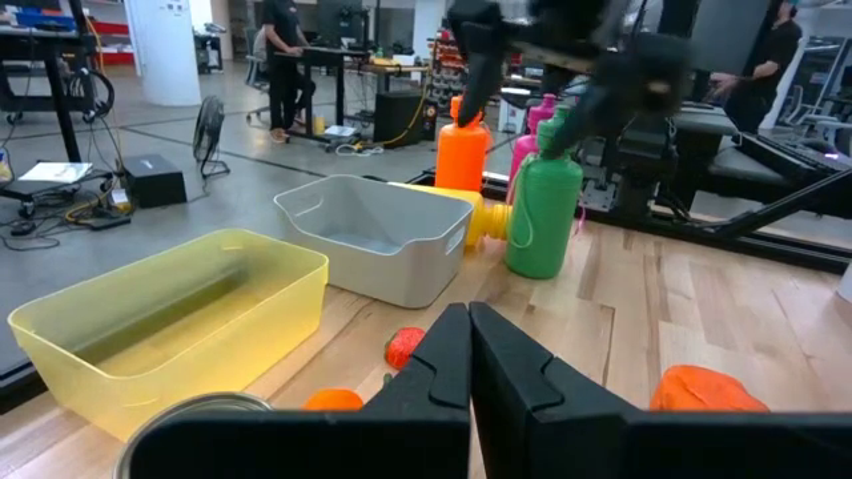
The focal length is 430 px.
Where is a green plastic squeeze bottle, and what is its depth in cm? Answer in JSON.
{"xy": [549, 185], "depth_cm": 46.8}
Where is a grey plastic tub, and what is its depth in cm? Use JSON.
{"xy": [386, 228], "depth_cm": 55.6}
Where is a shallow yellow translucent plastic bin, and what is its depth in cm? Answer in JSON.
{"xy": [167, 331], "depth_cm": 36.2}
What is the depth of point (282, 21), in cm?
358.2
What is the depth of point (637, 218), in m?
0.70
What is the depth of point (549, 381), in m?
0.07
